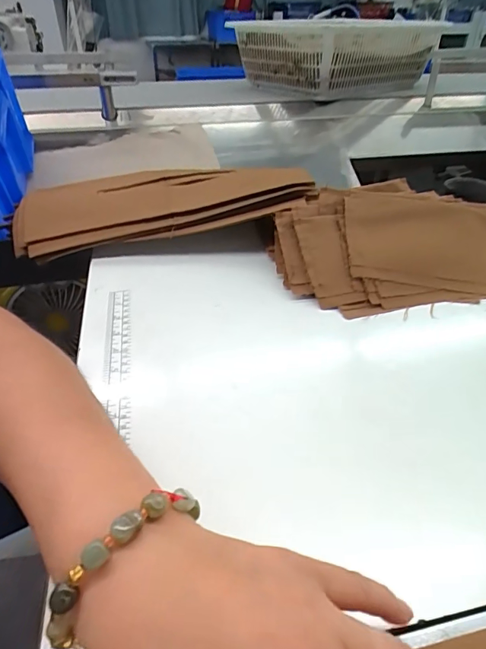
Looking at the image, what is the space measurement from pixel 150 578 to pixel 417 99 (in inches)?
43.43

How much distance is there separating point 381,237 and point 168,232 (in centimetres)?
24.4

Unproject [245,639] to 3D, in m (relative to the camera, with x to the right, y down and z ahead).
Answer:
(0.001, 0.112, 0.152)

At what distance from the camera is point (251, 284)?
0.459m

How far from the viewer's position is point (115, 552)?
0.536 ft

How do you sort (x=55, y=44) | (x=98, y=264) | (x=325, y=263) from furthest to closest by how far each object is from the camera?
(x=55, y=44) > (x=98, y=264) > (x=325, y=263)

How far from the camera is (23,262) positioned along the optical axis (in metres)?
0.593

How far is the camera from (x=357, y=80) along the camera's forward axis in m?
0.924

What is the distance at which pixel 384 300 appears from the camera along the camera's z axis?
432mm

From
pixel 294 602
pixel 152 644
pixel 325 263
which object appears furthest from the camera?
pixel 325 263

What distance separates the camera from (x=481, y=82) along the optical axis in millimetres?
1157

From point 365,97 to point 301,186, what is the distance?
604 mm

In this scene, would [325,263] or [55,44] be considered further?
[55,44]

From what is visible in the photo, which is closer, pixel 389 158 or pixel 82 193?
pixel 82 193

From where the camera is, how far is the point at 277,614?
0.530ft

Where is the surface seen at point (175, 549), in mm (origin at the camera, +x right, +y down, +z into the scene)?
(-27, 89, 170)

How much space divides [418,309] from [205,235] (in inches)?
10.14

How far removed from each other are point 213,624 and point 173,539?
3.4 centimetres

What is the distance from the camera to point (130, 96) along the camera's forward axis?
31.86 inches

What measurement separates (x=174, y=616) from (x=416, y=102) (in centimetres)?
111.0

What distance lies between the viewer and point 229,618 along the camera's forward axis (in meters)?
0.156

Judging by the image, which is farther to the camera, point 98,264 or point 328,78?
point 328,78

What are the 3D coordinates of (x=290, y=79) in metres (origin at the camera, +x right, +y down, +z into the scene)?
(0.108, -0.553, 0.962)
